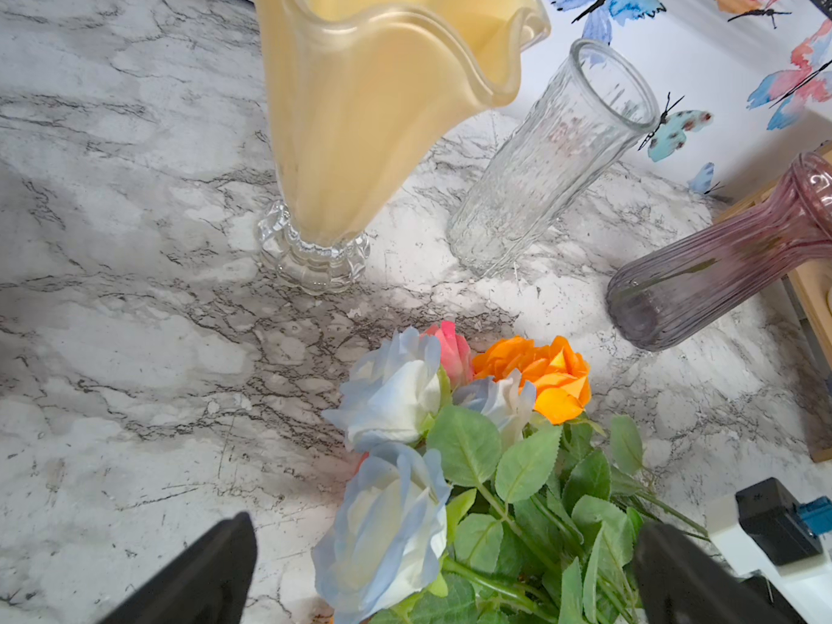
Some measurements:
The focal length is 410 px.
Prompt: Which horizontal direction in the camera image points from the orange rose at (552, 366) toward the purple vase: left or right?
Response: right

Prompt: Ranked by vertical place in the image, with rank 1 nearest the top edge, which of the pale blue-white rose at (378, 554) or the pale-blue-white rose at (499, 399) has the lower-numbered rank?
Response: the pale-blue-white rose

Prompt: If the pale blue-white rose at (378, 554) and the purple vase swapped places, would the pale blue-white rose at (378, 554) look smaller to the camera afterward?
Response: yes

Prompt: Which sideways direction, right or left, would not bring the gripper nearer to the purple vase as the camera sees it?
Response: left

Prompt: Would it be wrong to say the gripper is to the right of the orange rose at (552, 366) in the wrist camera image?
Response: yes

